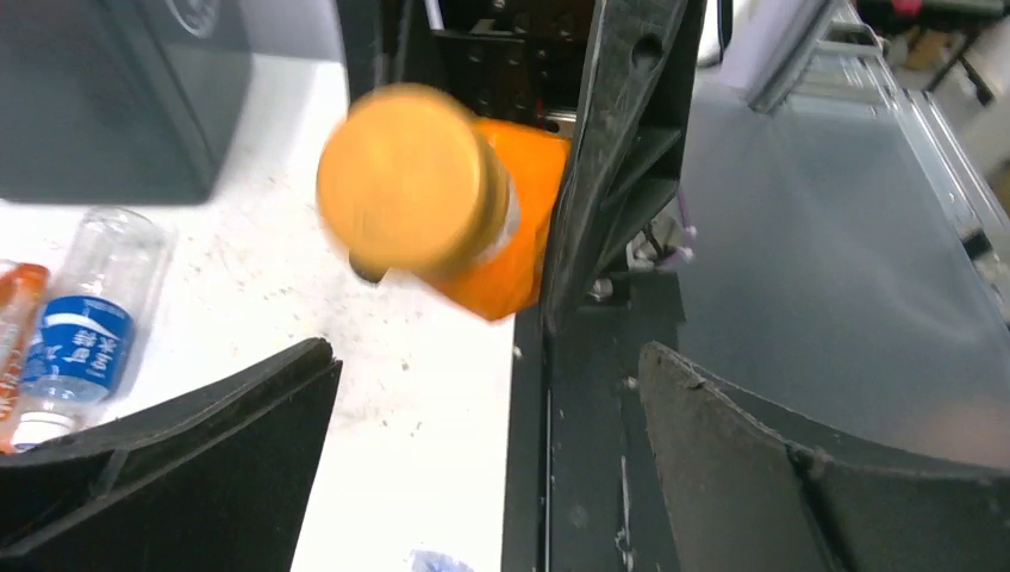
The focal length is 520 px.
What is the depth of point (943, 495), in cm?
4.6
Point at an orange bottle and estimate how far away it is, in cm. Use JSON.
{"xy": [440, 178], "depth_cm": 10.6}
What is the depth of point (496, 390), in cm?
46.7
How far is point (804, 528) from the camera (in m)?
0.067
